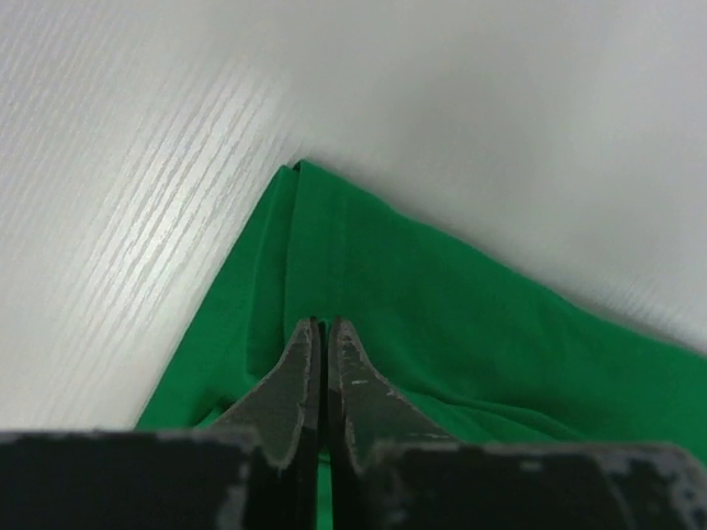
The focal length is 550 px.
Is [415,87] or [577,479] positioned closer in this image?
[577,479]

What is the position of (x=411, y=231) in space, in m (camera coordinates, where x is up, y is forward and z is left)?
(0.013, 0.222, -0.023)

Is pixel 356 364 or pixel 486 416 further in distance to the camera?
pixel 486 416

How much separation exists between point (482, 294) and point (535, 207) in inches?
1.66

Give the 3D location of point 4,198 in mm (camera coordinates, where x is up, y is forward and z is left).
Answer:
(26, 213, 139)

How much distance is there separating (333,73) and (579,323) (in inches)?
5.72

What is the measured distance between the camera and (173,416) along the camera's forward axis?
0.24m

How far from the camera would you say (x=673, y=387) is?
9.87 inches

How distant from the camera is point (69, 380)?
0.23 m

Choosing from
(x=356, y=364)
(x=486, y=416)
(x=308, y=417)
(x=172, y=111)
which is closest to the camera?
(x=308, y=417)

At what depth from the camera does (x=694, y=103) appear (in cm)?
22.6

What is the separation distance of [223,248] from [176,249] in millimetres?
19

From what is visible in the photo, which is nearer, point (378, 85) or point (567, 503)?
point (567, 503)

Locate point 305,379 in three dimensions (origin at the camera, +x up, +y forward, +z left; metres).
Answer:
(-0.021, 0.100, 0.009)

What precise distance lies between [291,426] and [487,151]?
172 millimetres

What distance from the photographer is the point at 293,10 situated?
0.676ft

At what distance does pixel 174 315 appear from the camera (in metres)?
0.23

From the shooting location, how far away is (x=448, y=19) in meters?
0.21

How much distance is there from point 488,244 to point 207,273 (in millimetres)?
118

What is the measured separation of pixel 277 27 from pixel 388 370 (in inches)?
5.62

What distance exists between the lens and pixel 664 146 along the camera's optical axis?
0.23 metres

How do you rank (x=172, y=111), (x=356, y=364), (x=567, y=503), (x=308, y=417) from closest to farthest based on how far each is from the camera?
(x=567, y=503)
(x=308, y=417)
(x=356, y=364)
(x=172, y=111)

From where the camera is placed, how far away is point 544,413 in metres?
0.24
